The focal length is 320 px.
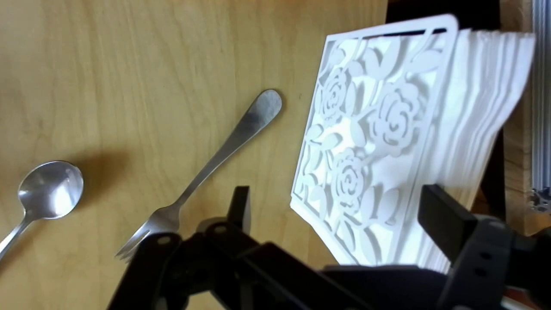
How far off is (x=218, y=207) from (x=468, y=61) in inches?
9.26

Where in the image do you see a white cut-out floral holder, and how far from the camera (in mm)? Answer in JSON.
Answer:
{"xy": [394, 122], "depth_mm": 178}

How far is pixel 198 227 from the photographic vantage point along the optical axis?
30.3 centimetres

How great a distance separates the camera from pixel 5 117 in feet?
0.783

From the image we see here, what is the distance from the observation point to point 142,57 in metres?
0.251

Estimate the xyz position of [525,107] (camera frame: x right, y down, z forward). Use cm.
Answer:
(29.7, -5.9, 37.9)

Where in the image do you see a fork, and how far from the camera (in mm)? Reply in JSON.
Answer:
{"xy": [215, 159], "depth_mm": 285}

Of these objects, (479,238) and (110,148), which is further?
(110,148)

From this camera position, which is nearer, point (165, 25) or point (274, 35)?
point (165, 25)

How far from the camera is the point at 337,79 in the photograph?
24.9 cm

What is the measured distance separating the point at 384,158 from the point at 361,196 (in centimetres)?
3.4

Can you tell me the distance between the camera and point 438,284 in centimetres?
8.9

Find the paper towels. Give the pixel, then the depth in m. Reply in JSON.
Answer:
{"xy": [482, 99], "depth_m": 0.143}

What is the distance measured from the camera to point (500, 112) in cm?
14.3

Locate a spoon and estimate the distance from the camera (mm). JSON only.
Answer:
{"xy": [51, 189], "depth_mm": 246}

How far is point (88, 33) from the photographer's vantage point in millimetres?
236

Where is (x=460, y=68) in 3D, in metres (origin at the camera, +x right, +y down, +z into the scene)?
(0.083, -0.040, 0.143)

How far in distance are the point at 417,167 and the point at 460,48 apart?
0.059m

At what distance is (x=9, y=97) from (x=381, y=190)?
10.76 inches

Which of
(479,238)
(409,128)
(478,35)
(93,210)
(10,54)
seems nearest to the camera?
(479,238)

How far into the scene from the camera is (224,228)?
11.4 centimetres
